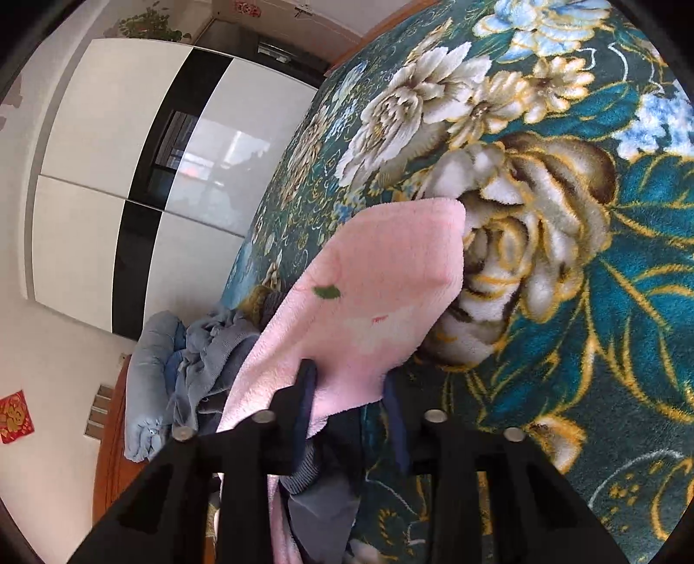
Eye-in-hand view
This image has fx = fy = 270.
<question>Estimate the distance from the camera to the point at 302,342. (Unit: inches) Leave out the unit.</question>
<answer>4.8</answer>
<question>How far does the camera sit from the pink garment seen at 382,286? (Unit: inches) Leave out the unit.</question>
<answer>4.5</answer>
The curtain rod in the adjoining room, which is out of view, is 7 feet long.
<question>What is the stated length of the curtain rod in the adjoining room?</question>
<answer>7 feet</answer>
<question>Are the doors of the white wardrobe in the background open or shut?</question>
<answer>The doors of the white wardrobe are shut.</answer>
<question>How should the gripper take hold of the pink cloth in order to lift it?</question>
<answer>Pinch a fold of the fabric</answer>
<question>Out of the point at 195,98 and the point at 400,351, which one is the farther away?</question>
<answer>point at 195,98</answer>
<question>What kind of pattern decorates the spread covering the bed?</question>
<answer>Large flowers and leaves</answer>
